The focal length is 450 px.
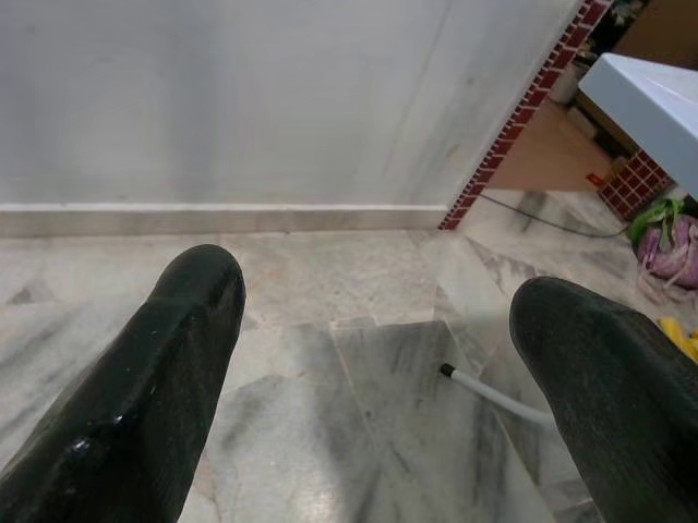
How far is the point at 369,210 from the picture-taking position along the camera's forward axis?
1.24 metres

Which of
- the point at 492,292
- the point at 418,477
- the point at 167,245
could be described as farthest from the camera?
the point at 492,292

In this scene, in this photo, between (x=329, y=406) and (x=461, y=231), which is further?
(x=461, y=231)

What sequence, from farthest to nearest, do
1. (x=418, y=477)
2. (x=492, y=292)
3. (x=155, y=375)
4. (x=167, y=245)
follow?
(x=492, y=292) > (x=167, y=245) > (x=418, y=477) > (x=155, y=375)

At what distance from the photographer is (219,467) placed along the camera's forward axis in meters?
0.80

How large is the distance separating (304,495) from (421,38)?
3.008 feet

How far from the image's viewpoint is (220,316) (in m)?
0.09

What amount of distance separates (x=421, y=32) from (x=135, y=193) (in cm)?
69.5

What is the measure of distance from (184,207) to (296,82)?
39.3 centimetres

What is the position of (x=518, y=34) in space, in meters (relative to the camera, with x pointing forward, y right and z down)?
(0.962, 0.362, -0.497)

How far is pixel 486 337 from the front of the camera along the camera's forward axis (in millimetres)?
1172

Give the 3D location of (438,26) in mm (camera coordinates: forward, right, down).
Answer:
(893, 175, -476)

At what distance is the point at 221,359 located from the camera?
8.8cm

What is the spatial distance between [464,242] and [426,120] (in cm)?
45.8

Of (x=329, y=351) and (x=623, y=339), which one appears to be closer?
(x=623, y=339)

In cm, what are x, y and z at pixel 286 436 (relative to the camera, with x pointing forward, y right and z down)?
(86.2, -12.8, 34.0)

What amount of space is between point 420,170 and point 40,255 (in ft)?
3.00

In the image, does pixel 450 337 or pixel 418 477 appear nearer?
pixel 418 477

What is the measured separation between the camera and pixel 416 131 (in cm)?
108.9

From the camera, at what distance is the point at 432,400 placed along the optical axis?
3.289 ft

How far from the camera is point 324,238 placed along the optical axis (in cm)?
121.9

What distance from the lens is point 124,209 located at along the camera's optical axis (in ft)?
3.22

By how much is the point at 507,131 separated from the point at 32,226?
1.13 metres
